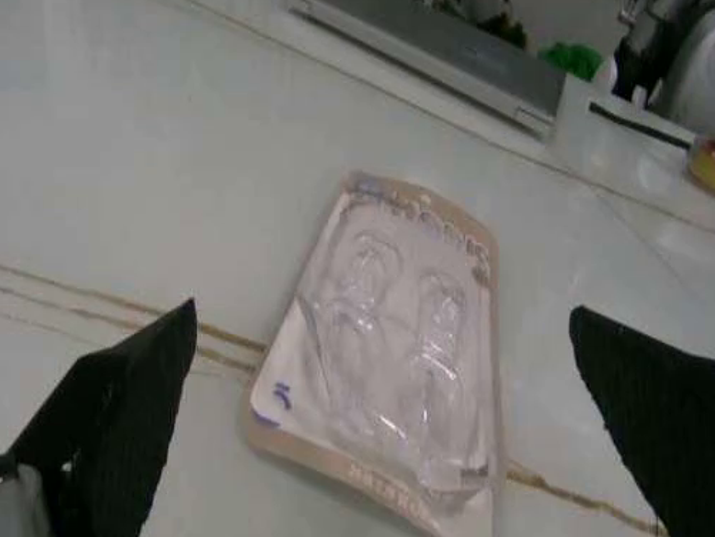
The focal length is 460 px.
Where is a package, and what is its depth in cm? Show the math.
Position in the image: (390, 347)
Endpoints: (288, 304), (500, 397)
Span in pixels = √((500 - 288)² + (397 - 304)²) = 232 px
Physical span ≈ 10.7 cm
Depth = focal length × physical span / span in pixels = 460 × 10.7 / 232 = 21.2 cm
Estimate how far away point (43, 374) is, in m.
0.176
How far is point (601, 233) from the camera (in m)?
0.353
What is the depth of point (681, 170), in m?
0.483
